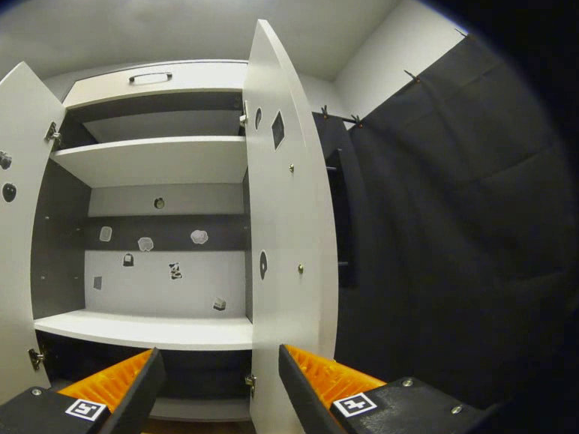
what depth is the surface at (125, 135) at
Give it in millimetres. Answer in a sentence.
The surface at (125, 135) has a depth from the camera of 565 millimetres.
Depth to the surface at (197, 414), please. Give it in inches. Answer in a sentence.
The surface at (197, 414) appears at a camera distance of 11.5 inches.
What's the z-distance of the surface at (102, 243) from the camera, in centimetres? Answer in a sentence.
From where the picture was taken, the surface at (102, 243) is about 53.3 centimetres away.
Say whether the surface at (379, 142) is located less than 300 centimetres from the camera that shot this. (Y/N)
Y
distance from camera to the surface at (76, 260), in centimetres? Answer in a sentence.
The z-distance from the camera to the surface at (76, 260) is 45.0 centimetres.
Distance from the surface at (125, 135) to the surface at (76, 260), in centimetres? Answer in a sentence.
The segment joining the surface at (76, 260) and the surface at (125, 135) has a length of 45.9 centimetres.
